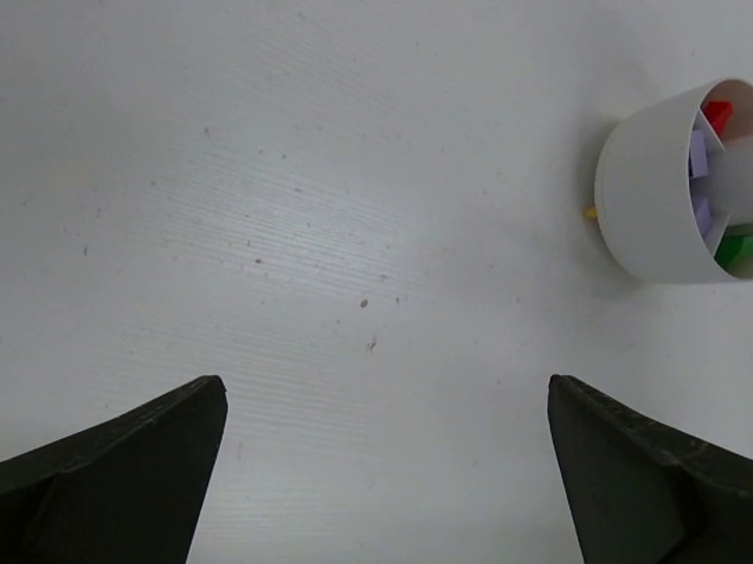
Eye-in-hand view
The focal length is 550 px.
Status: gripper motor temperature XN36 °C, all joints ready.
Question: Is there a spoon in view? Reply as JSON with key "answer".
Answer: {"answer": "no"}

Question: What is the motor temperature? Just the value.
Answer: XN36 °C

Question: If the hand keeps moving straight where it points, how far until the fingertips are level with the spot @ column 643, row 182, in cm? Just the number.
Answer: 23.9

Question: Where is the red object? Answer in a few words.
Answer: inside the white container

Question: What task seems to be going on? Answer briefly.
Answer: probably sorting small coloured pieces

